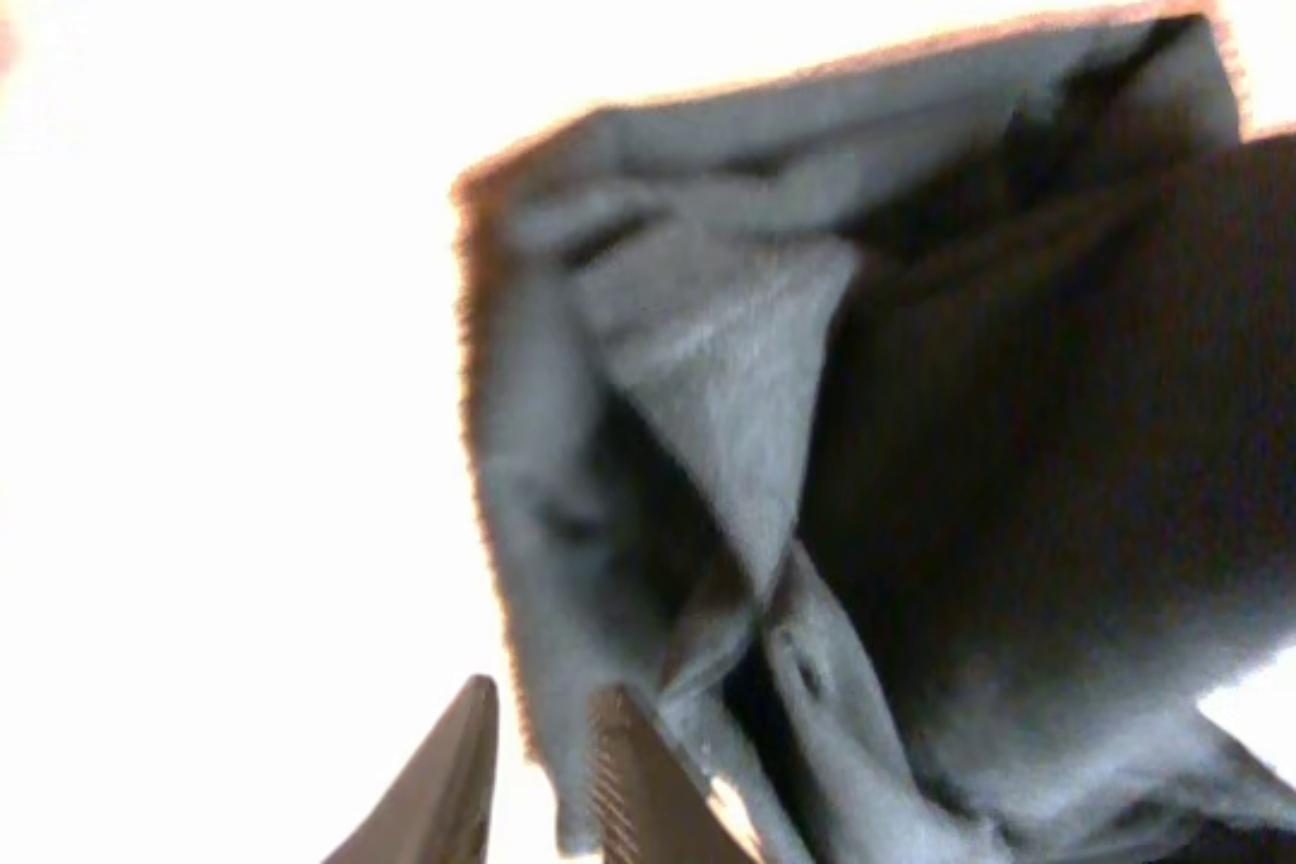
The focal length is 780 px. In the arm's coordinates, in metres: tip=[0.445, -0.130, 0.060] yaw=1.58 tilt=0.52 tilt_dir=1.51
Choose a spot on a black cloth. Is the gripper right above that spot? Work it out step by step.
Black cloth: pixel (891, 308)
Where the gripper would land: (370, 470)
Error right in the image: about 0.115 m
Error up in the image: about 0.018 m
Image right, in the arm's axes = (cos(yaw), sin(yaw)) = (cos(1.58), sin(1.58)) = (-0.009, 1.000)
Image up, in the arm's axes = (-sin(yaw), cos(yaw)) = (-1.000, -0.009)
Move = error right * image right + error up * image up = 0.115 * (-0.009, 1.000) + 0.018 * (-1.000, -0.009) = (-0.019, 0.115) m
Target = tip + move = (0.445, -0.130) + (-0.019, 0.115) = (0.426, -0.015) m
Distance to move = sqrt((-0.019)^2 + 0.115^2) = 0.117 m
Lined up (within 0.02 m)? 0.117 >= 0.02, so no
